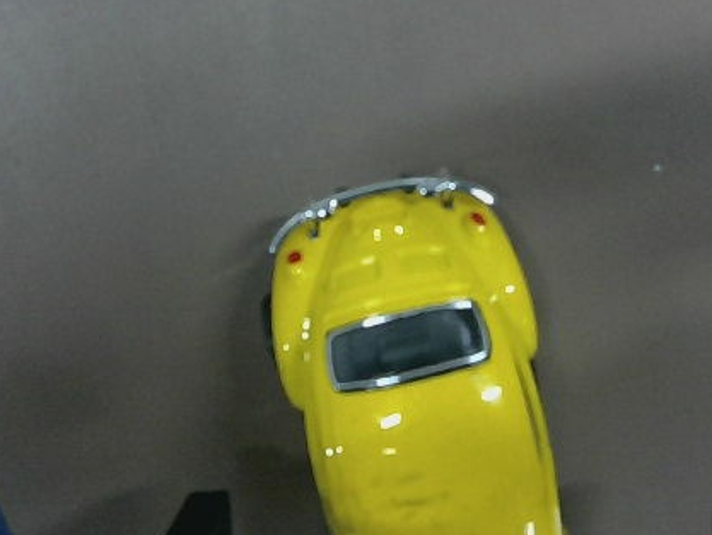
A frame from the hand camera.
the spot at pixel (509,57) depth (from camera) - 5.8 in
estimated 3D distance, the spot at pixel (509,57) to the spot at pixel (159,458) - 4.2 in
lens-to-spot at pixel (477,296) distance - 5.2 in
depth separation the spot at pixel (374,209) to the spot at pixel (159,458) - 1.1 in
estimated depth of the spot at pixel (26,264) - 6.2 in
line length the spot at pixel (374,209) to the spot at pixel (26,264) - 2.8 in
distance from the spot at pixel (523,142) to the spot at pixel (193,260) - 2.7 in
